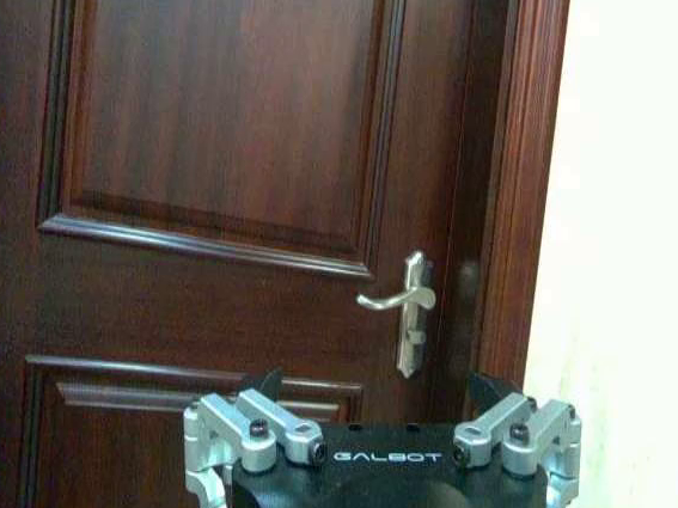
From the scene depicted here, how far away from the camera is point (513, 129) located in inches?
19.34

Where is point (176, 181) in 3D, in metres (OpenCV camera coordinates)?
(-0.215, -0.073, 0.527)

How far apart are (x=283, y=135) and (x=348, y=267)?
168 millimetres

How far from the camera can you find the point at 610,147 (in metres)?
0.537

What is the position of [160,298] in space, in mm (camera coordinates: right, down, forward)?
(-237, 44, 530)

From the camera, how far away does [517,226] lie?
1.618 feet

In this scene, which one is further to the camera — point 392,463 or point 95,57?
point 95,57

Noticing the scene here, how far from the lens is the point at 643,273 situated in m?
0.560

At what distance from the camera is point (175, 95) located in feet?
1.707

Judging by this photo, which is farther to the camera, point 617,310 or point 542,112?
point 617,310

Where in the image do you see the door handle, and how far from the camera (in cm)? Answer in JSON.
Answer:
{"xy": [407, 311], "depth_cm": 57.7}

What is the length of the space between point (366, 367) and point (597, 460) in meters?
0.361

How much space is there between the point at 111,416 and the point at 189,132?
30.3 cm

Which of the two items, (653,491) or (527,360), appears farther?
(653,491)

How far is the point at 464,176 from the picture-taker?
1.856 ft

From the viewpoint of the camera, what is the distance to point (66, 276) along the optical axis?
0.509m

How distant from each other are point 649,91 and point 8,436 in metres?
0.943

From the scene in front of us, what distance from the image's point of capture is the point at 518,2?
493 mm
